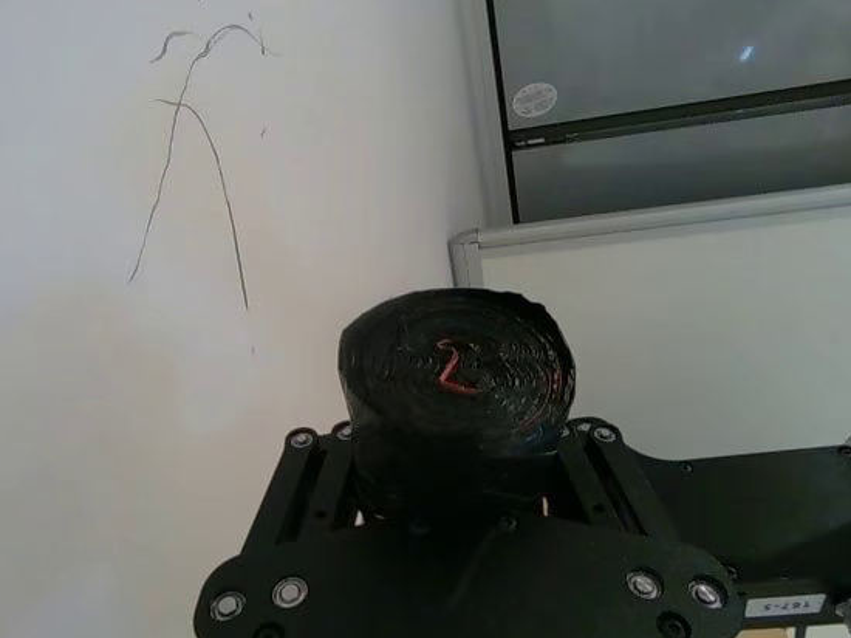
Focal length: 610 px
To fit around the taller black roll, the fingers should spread 5 cm.
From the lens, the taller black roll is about 13 cm away.
